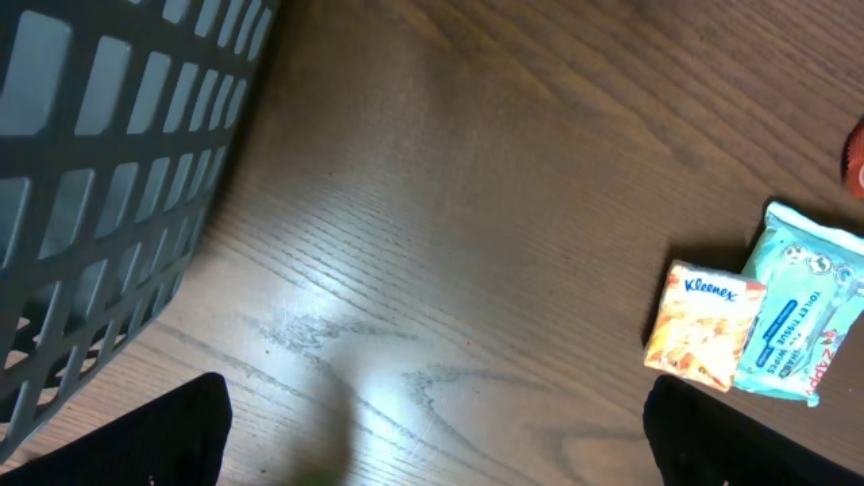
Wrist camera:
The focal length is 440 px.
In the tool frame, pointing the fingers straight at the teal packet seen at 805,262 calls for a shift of 24 centimetres right and 6 centimetres down.
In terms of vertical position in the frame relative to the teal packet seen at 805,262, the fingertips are further down.
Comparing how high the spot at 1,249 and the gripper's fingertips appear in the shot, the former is higher.
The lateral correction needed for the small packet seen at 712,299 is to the right.
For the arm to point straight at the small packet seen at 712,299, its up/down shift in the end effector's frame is 8 centimetres down.
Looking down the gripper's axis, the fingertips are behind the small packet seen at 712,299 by 17 centimetres.
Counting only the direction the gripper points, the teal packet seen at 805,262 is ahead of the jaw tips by 18 centimetres.
